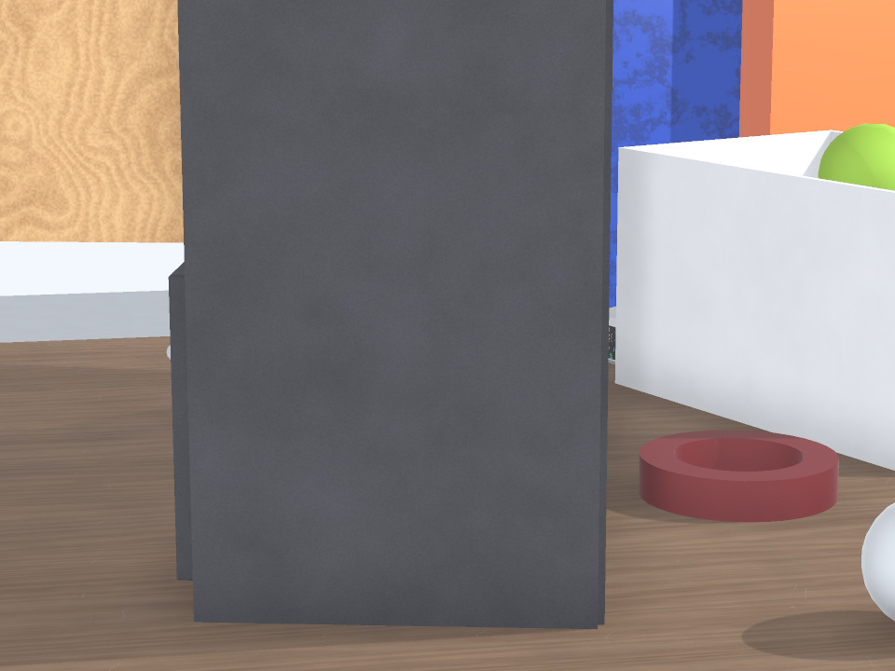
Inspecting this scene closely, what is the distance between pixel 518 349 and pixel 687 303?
0.48 m

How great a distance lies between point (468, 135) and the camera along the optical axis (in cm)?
99.4

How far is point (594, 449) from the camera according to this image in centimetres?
102.1

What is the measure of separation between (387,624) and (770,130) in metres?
2.22

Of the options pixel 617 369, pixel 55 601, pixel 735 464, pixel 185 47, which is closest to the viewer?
pixel 185 47

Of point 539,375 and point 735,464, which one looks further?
point 735,464

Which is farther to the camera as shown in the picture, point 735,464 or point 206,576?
point 735,464

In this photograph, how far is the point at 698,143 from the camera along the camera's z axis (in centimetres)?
154.9

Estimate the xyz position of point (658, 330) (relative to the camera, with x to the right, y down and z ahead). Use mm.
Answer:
(147, -4, 1502)

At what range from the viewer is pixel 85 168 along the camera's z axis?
1.03 metres

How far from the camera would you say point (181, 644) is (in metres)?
1.02

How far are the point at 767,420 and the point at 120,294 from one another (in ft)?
14.84

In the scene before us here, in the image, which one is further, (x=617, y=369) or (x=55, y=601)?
(x=617, y=369)

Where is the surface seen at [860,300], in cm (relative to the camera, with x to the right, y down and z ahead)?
(25.4, -2.2, 132.8)

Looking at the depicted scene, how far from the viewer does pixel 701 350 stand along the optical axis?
1.46 m

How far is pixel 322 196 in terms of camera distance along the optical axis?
100.3cm

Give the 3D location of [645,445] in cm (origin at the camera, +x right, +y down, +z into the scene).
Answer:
(11.8, 6.6, 128.4)

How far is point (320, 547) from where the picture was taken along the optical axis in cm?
103.8

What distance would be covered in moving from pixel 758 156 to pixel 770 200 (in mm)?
199

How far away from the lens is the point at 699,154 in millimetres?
1551

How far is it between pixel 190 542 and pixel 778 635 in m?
0.29

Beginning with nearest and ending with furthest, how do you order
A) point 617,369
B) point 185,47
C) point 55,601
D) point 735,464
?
point 185,47
point 55,601
point 735,464
point 617,369

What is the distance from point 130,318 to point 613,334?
3999 millimetres
